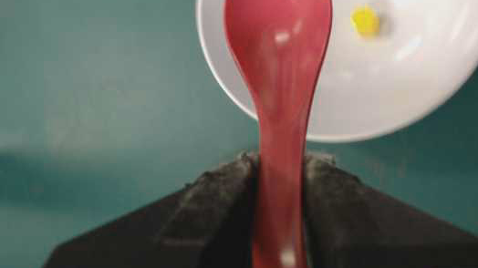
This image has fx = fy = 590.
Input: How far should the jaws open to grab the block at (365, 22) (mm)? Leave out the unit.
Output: 13
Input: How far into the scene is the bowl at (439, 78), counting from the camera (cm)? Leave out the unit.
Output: 29.2
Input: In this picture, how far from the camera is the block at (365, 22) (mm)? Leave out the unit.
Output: 326
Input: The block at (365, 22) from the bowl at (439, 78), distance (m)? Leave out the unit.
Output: 0.058
